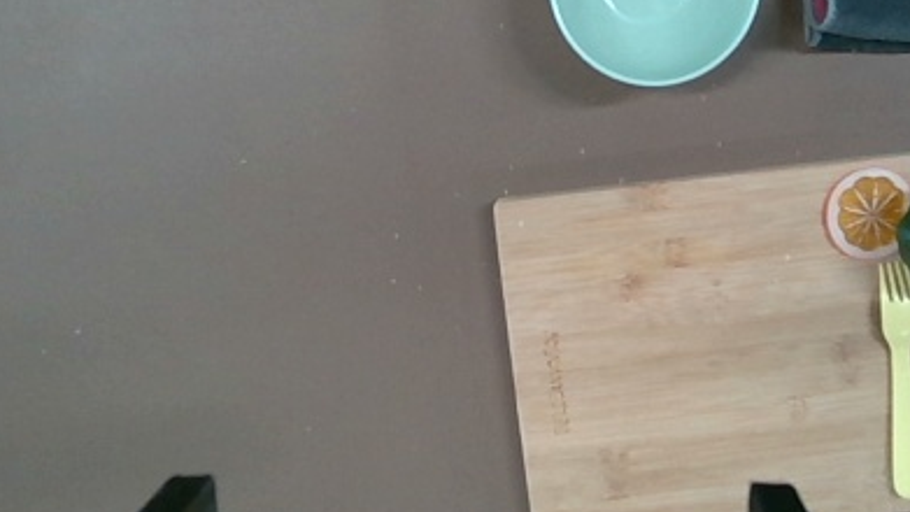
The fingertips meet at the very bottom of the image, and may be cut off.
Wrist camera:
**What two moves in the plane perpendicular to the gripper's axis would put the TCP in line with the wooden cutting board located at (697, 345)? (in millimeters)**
Right 108 mm / down 95 mm

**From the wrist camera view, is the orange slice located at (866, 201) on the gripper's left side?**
Nope

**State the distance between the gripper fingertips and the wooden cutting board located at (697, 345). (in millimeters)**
424 mm

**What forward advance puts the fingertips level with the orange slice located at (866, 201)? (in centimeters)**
39.3 cm

